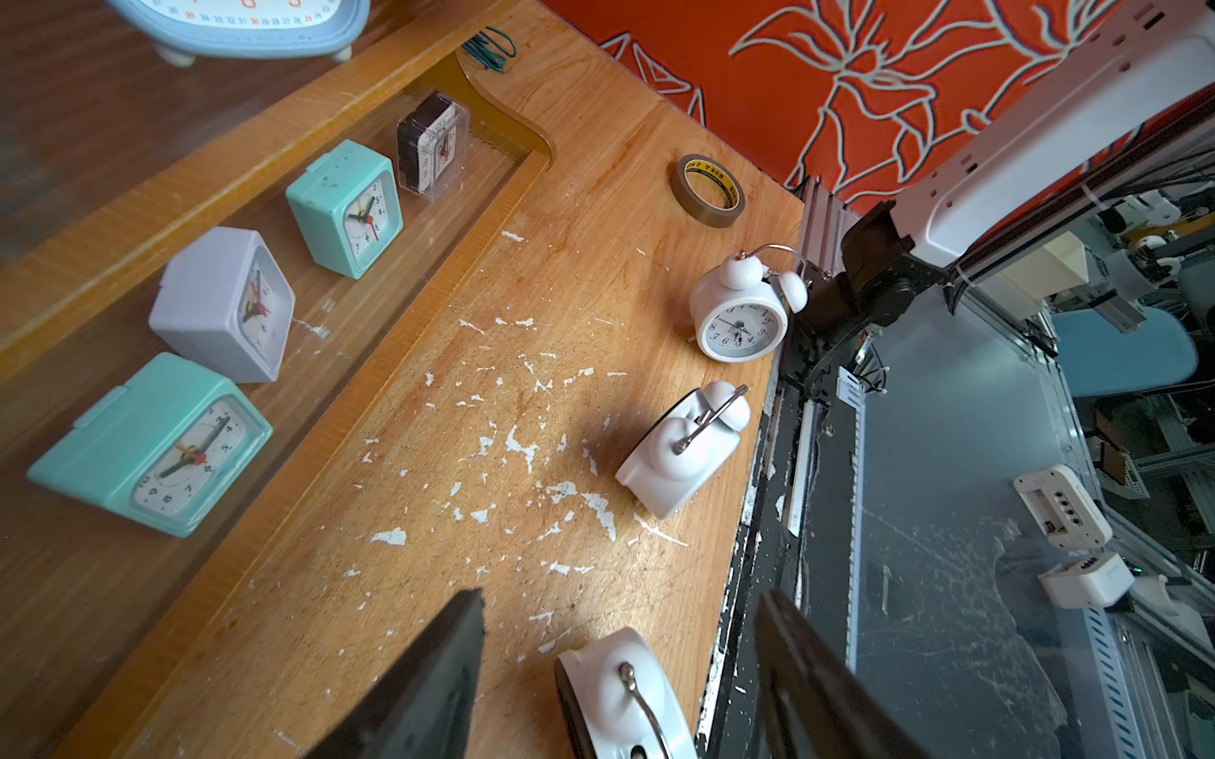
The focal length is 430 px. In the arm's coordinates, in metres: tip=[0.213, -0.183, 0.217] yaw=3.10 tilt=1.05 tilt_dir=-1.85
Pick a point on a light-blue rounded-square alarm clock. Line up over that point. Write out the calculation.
Light-blue rounded-square alarm clock: at (192, 27)
Going straight down, the gripper lands at: (487, 627)
Offset right in the picture ≈ -0.154 m
Offset up in the picture ≈ 0.172 m
Picture right, in the arm's axes = (cos(yaw), sin(yaw)) = (cos(3.10), sin(3.10)) = (-0.999, 0.042)
Picture up, in the arm's axes = (-sin(yaw), cos(yaw)) = (-0.042, -0.999)
Move = offset right · picture right + offset up · picture up = -0.154 · (-0.999, 0.042) + 0.172 · (-0.042, -0.999) = (0.147, -0.178) m
Goal = tip + move = (0.213, -0.183) + (0.147, -0.178) = (0.360, -0.361) m
Distance to move = √(0.147² + (-0.178)²) = 0.231 m
Lined up before the move (within 0.02 m)? 0.231 ≥ 0.02, so no
